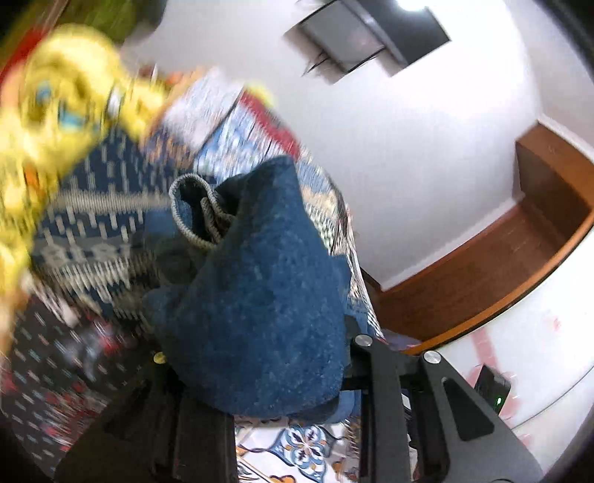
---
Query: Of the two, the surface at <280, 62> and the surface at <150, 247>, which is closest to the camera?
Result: the surface at <150, 247>
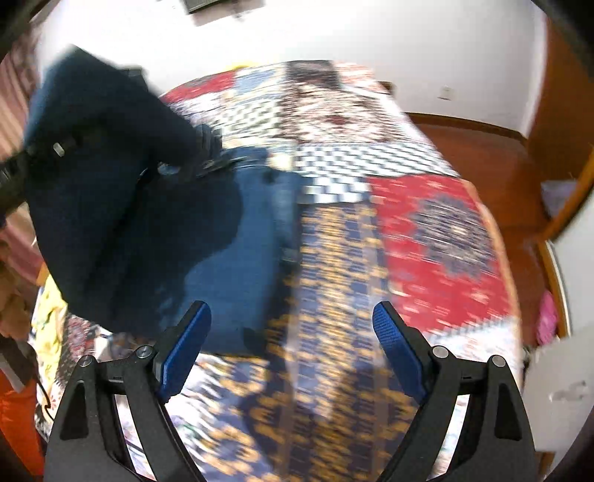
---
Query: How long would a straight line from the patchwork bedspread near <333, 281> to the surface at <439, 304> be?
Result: 0.10 m
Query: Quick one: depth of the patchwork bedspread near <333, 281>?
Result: 0.20 m
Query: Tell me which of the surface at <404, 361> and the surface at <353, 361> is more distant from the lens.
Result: the surface at <353, 361>
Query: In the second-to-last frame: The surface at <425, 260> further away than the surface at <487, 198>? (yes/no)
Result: yes
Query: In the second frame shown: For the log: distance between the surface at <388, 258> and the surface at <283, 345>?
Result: 0.12 m
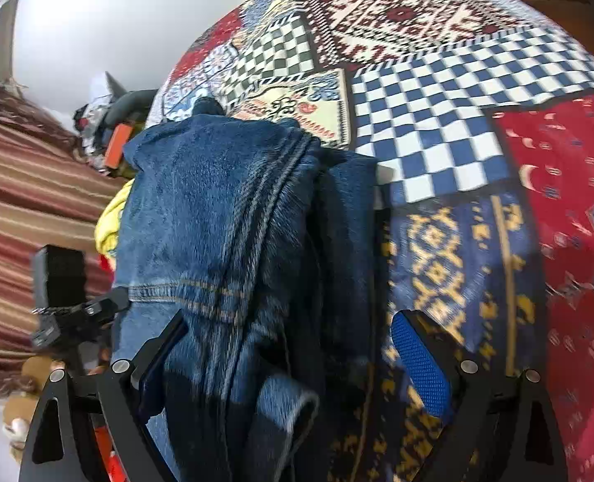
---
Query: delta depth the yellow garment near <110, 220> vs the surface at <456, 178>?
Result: 0.40 m
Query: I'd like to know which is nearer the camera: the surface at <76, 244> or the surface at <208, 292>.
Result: the surface at <208, 292>
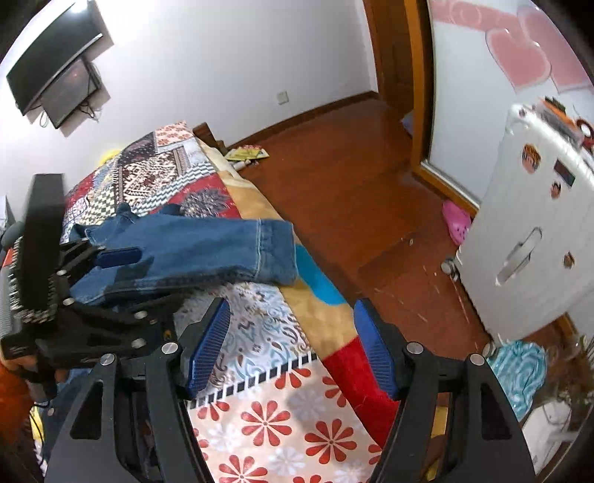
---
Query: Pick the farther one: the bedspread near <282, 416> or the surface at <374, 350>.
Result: the bedspread near <282, 416>
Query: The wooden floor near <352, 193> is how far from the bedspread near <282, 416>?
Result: 1.02 m
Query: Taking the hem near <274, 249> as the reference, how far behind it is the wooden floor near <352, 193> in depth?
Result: 0.78 m
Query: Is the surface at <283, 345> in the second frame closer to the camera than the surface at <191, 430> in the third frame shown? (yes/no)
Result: no
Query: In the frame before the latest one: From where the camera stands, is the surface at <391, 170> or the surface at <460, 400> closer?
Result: the surface at <460, 400>
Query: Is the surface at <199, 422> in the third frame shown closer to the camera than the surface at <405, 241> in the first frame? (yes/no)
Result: yes
